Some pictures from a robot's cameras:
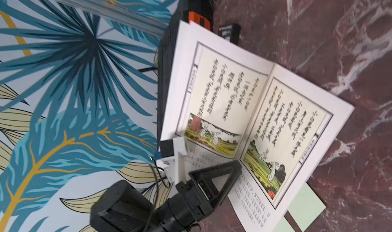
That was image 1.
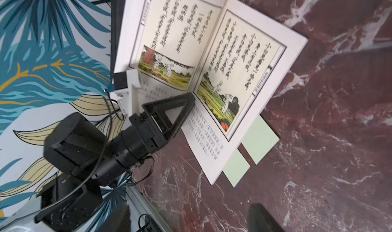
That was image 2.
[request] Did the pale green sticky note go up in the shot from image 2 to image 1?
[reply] No
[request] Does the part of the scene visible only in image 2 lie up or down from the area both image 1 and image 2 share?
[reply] Down
